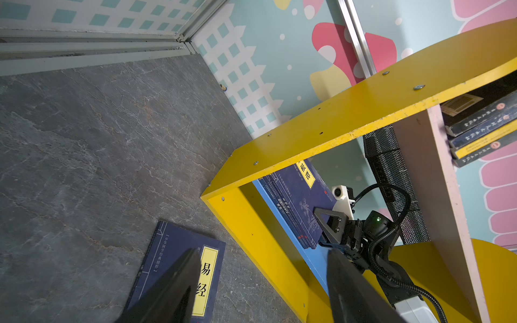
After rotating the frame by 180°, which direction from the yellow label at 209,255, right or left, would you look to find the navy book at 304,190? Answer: left
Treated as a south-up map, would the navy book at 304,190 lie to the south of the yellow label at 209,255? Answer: yes
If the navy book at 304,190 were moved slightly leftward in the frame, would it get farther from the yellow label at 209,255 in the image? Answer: no
